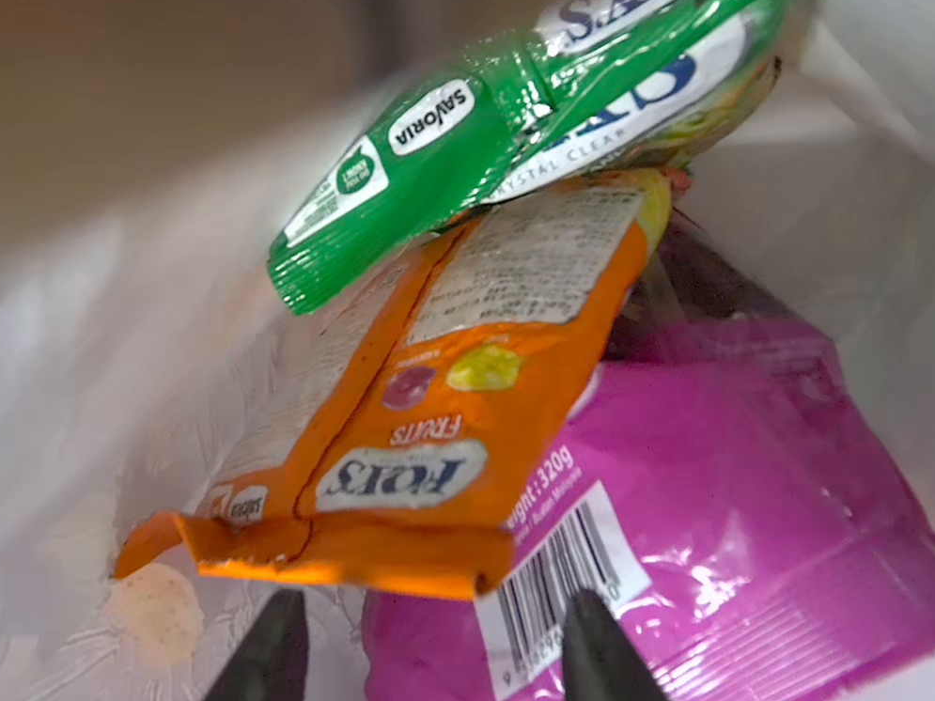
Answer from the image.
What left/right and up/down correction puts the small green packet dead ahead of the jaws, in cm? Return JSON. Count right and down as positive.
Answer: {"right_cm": 5, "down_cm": -6}
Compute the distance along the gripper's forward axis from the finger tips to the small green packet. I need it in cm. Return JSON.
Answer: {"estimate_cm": 9}
